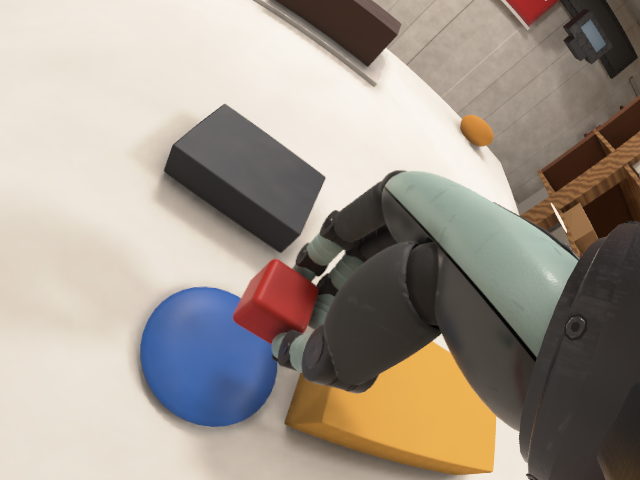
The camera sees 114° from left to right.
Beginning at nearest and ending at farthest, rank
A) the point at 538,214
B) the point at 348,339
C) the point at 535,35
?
the point at 348,339, the point at 538,214, the point at 535,35

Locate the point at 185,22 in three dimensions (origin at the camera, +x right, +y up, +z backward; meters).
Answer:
(-0.209, 0.339, -0.390)

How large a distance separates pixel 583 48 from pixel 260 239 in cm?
388.0

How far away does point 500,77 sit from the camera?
3.133 metres

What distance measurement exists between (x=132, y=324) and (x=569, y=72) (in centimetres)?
459.8

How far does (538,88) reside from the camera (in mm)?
3035

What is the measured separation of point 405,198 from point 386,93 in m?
0.708

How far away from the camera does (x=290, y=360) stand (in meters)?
0.127

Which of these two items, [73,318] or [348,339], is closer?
[348,339]

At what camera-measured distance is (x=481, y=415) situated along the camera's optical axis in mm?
269

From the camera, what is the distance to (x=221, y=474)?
0.166m

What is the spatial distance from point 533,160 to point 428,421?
469.2 cm

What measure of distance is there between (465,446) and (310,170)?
31.0 cm

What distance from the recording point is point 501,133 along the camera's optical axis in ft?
11.880

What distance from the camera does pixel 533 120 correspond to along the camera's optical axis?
3.337 metres

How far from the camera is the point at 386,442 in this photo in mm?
195

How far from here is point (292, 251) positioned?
29.9cm

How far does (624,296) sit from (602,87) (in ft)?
15.861

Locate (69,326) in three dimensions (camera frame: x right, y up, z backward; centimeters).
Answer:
(-16.0, -5.5, -15.6)

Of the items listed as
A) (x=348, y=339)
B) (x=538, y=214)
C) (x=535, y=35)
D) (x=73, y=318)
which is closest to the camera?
(x=348, y=339)

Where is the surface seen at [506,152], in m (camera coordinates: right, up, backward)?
(2.550, 1.197, -3.774)

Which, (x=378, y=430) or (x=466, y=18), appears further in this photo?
(x=466, y=18)

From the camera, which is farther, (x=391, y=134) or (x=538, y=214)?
(x=538, y=214)
